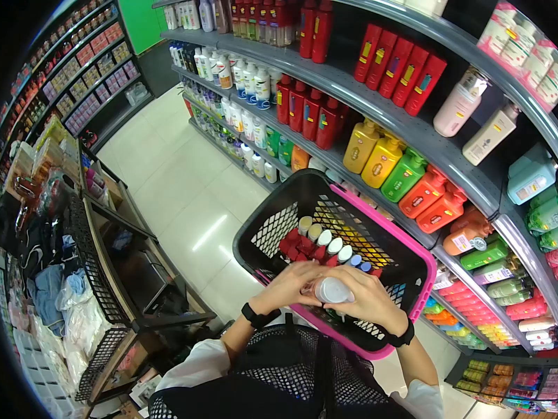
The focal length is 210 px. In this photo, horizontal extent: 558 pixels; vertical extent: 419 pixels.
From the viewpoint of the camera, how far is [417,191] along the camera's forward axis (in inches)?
22.69

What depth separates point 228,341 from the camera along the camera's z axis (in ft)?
1.200

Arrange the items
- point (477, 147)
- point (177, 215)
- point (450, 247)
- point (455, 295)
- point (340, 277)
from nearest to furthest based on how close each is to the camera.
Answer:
point (340, 277)
point (477, 147)
point (450, 247)
point (455, 295)
point (177, 215)

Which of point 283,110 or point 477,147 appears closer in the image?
point 477,147

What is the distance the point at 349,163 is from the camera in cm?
75.0

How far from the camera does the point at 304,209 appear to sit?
83.3 centimetres

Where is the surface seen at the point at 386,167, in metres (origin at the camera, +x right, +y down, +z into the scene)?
(0.341, -0.140, 0.617)

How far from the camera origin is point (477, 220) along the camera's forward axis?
18.72 inches

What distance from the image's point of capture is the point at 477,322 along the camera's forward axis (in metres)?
0.655

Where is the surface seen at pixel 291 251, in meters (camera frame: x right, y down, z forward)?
(0.046, 0.160, 0.813)

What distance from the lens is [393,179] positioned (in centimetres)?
62.9

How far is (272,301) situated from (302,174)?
370 millimetres

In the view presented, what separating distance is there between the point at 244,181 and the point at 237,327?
1.899m

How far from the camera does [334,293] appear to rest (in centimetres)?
33.3

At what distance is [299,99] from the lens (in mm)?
703

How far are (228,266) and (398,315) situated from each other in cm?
136.2

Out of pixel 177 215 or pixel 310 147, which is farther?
pixel 177 215

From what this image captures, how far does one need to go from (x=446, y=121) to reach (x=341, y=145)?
0.464 meters

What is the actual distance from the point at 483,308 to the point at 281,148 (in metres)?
1.344

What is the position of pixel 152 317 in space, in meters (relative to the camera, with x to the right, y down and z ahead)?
(-0.872, 0.683, 1.102)

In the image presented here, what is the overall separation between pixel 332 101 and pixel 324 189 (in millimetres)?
304

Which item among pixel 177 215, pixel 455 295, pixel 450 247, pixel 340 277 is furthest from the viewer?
pixel 177 215

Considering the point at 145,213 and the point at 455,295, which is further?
the point at 145,213
